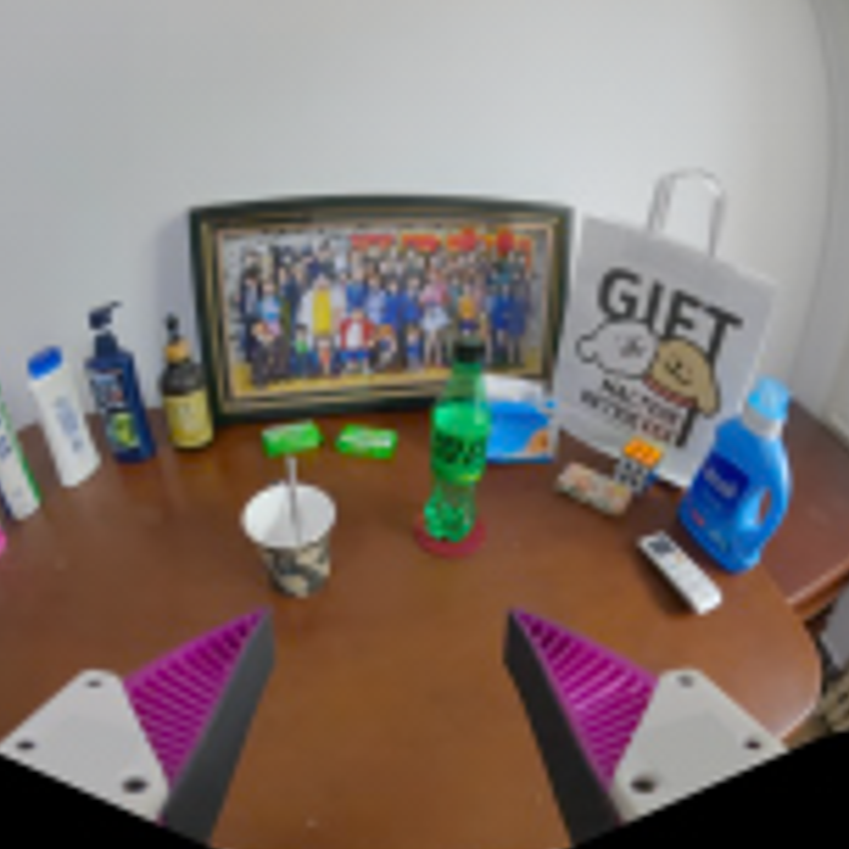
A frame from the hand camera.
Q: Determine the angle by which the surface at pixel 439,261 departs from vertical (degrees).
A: 13
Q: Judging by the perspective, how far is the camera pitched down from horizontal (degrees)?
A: 32
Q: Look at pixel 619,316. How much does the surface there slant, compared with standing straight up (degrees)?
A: 2
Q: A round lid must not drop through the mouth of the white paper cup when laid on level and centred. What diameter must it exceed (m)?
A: 0.086
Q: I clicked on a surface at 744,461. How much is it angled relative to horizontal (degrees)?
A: 86
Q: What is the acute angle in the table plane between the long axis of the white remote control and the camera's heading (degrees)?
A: 22
